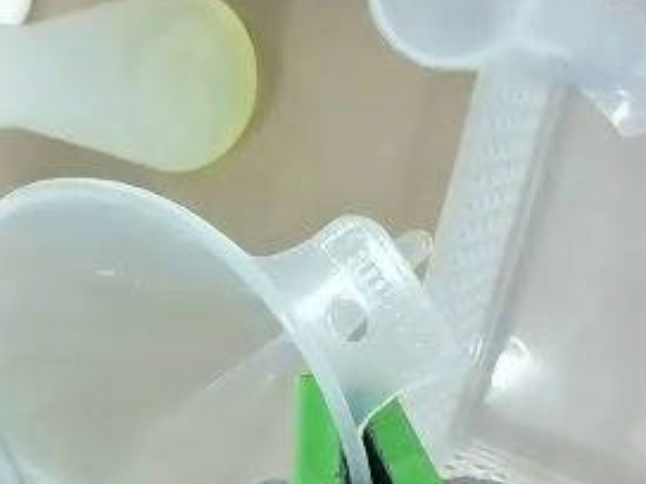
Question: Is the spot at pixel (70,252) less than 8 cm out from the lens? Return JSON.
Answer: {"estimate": false}

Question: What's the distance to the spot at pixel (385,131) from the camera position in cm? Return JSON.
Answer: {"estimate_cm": 42.9}

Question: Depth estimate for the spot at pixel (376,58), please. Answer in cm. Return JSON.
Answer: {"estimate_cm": 42.6}

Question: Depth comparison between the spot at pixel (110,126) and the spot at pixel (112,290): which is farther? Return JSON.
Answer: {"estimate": "spot at pixel (110,126)"}

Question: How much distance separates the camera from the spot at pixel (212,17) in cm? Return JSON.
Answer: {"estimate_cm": 43.7}

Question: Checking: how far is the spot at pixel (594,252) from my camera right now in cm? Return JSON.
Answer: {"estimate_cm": 38.7}

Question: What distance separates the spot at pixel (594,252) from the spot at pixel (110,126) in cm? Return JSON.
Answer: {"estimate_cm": 23.5}

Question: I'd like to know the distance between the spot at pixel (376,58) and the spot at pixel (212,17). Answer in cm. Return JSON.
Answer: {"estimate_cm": 8.9}

